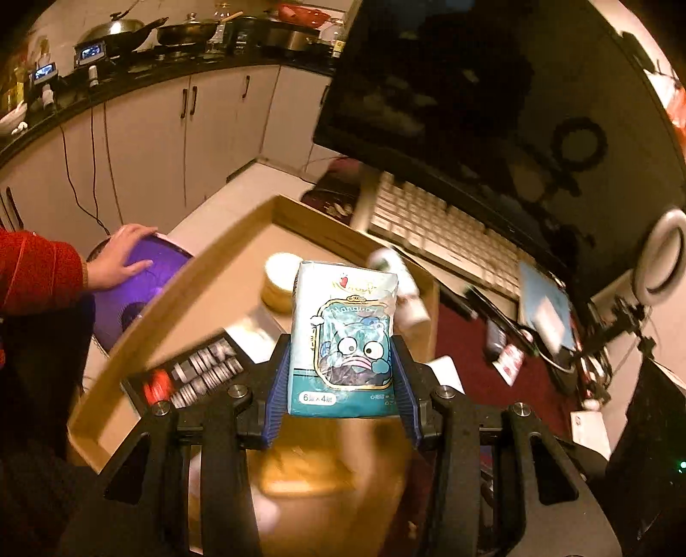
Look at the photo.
So to get the teal tissue pack to the monitor, are we moving it closer to the camera or farther from the camera?
Answer: farther
right or left: where does the black box seen at (197, 373) have to go to get to the monitor?
Answer: right
Going by the photo, to move the cardboard tray seen at (180, 296) to where the monitor is, would you go right or left?
Answer: right
Could you work out how the black box seen at (197, 373) must move to reach the round tin seen at (281, 283), in terms of the camera's left/right, up/down and forward/back? Report lengths in cm.
Answer: 4.2 centimetres right, then 5.5 centimetres up, then 6.0 centimetres forward
Determine if the cardboard tray seen at (180, 296) sits right or left of the teal tissue pack in the picture.
Answer: left
